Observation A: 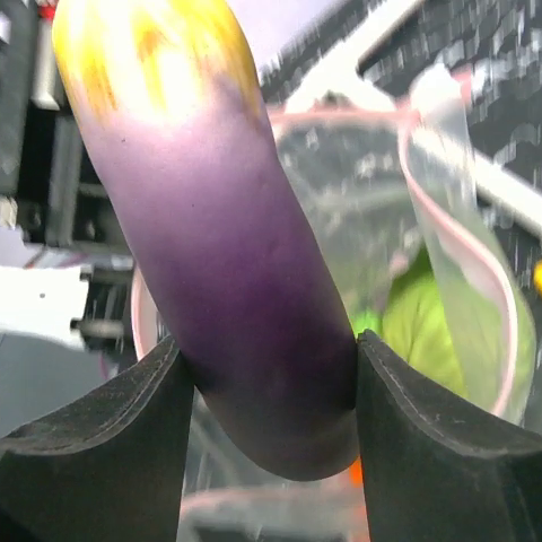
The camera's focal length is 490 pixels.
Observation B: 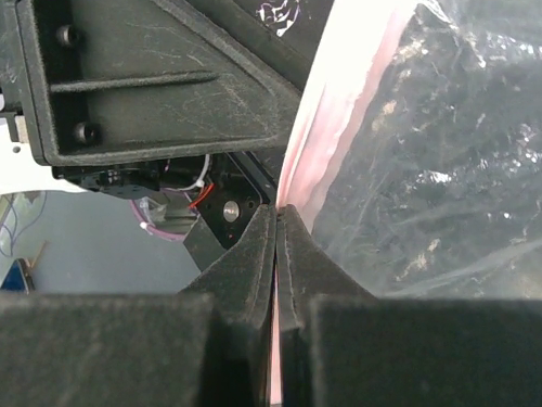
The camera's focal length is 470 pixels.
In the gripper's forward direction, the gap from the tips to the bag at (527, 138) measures 118 mm.
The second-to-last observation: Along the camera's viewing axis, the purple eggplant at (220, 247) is 103 mm out.
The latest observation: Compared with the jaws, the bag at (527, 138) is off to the right.
